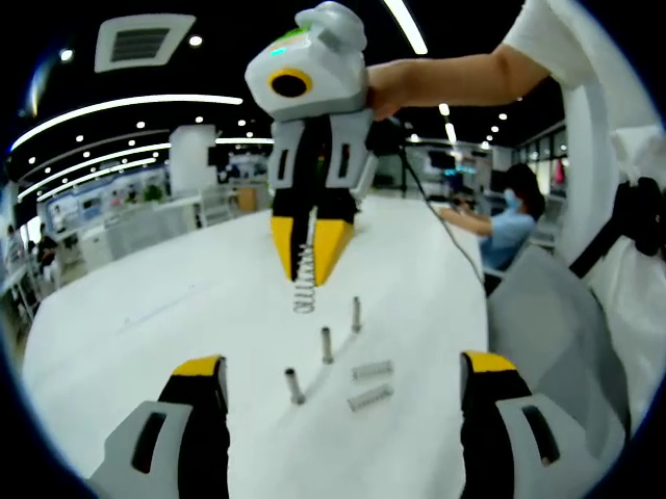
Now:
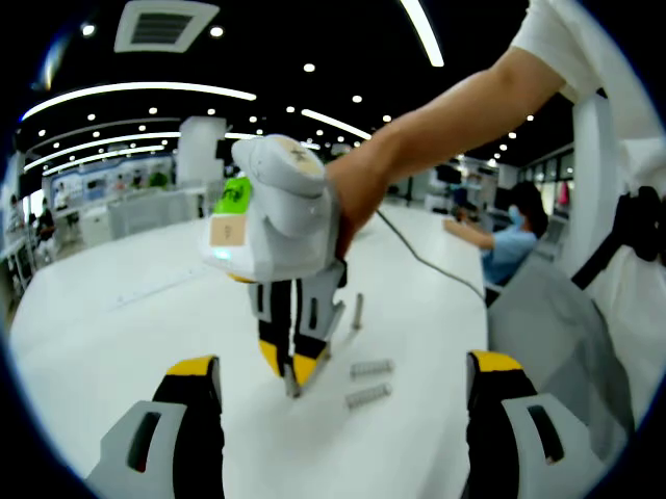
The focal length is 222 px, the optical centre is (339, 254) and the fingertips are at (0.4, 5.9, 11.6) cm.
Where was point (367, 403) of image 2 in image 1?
[369, 405]
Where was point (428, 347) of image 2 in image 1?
[427, 345]
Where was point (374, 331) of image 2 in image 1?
[374, 331]
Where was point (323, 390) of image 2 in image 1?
[326, 395]
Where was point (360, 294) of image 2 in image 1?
[357, 298]
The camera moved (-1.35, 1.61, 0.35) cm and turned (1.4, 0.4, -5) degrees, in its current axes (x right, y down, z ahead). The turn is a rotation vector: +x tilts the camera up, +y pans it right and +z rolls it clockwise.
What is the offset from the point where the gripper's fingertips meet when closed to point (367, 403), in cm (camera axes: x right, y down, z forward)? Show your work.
Match in image 1: (369, 405)
Lens distortion: too large to triangulate
Estimated depth ≈ 20.2 cm
Right of the camera ≈ 3.0 cm
Down from the camera ≈ 16.3 cm
From the fingertips = (right, down, depth) - fingertips = (3.0, 16.3, 20.2) - (0.4, 5.9, 11.6) = (2.6, 10.4, 8.6) cm
Would closing now pinch that exact spot? no
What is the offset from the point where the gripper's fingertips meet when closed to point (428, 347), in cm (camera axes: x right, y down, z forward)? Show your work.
Match in image 1: (427, 345)
Lens distortion: too large to triangulate
Estimated depth ≈ 28.9 cm
Right of the camera ≈ 13.1 cm
Down from the camera ≈ 13.8 cm
From the fingertips = (right, down, depth) - fingertips = (13.1, 13.8, 28.9) - (0.4, 5.9, 11.6) = (12.7, 7.9, 17.3) cm
Would closing now pinch that exact spot? no
